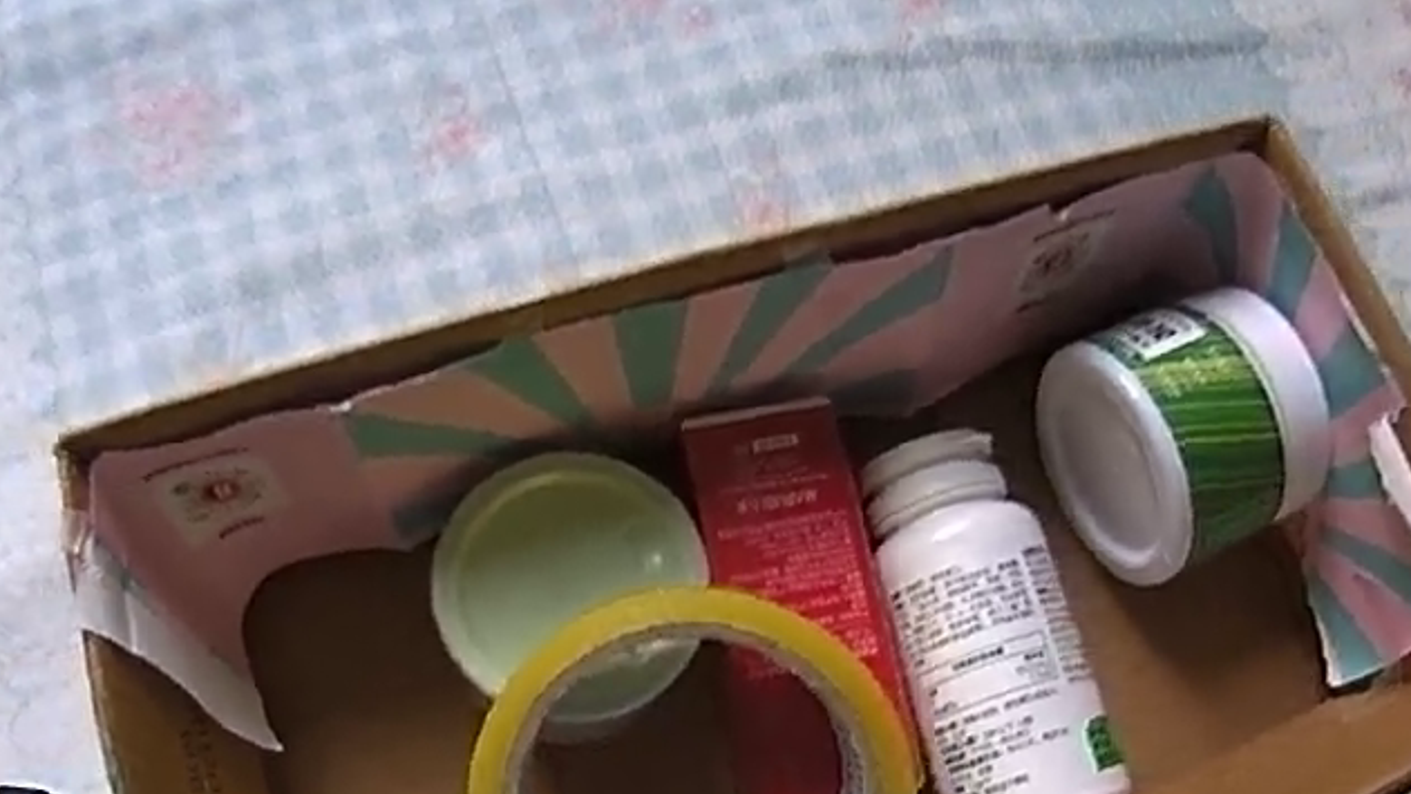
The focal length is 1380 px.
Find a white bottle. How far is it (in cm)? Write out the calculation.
Location: (1000, 676)
Endpoints: (902, 663), (1067, 605)
Span in the image = √((1067 − 902)² + (663 − 605)²) = 175 px
Physical span ≈ 4.4 cm
Distance from the camera = focal length × physical span / span in the image = 1380 × 4.4 / 175 = 34.7 cm
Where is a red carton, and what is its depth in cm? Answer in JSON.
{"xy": [777, 486], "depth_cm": 34.8}
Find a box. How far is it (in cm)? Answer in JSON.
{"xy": [1224, 707], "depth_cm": 36.5}
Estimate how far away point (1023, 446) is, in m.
0.39
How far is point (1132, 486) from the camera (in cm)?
34.3
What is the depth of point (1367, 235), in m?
0.43
